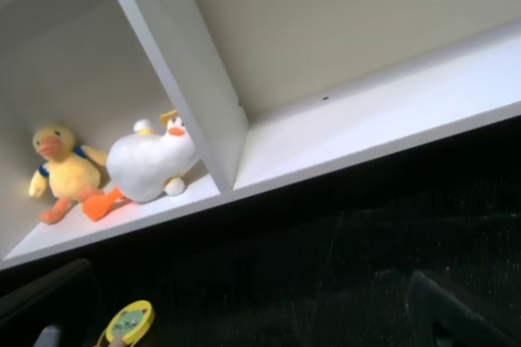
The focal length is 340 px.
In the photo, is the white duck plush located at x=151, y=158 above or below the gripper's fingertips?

Above.

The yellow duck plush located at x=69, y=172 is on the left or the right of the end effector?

left

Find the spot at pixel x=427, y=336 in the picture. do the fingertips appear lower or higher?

Higher.

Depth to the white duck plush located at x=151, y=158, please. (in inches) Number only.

13.9

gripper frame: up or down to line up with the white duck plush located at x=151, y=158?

down

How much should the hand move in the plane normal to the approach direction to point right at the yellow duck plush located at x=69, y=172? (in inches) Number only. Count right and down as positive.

-10.3, 5.9

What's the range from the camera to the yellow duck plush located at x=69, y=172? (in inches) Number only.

17.9

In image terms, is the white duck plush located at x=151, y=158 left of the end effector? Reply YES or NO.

YES.

